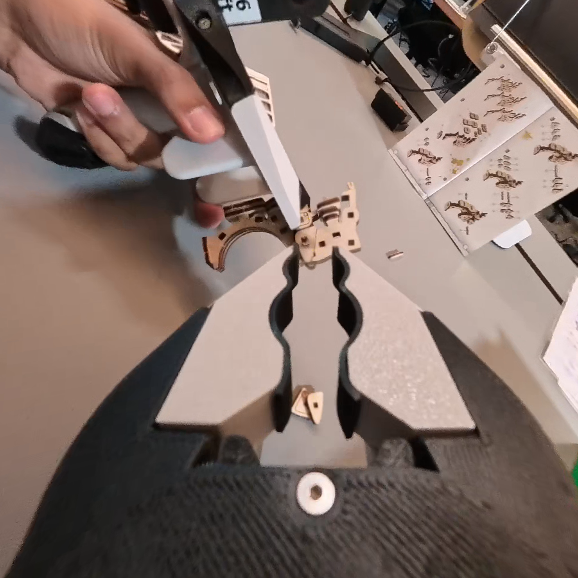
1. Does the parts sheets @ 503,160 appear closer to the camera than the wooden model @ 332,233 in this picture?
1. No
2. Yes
1
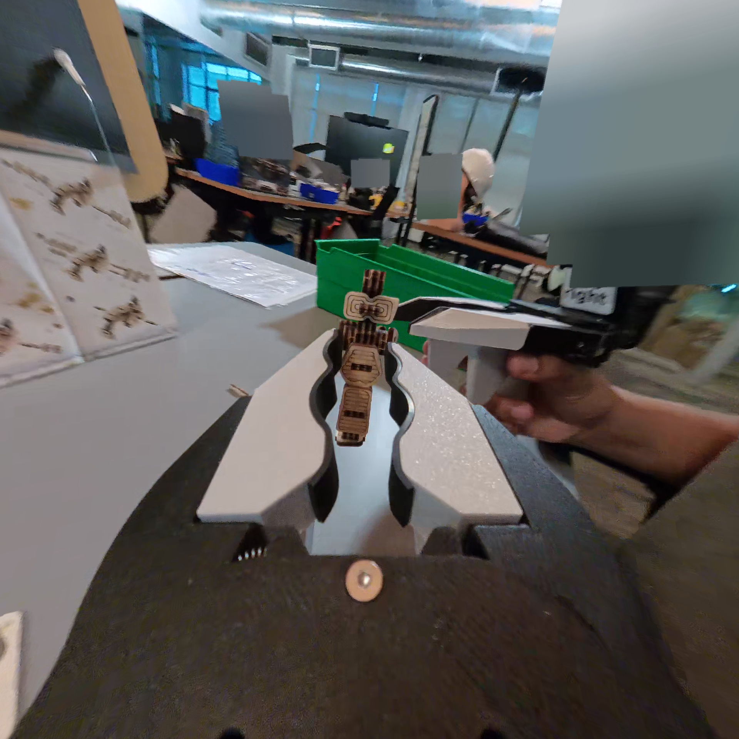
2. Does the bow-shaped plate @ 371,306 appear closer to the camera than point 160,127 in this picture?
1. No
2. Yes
2
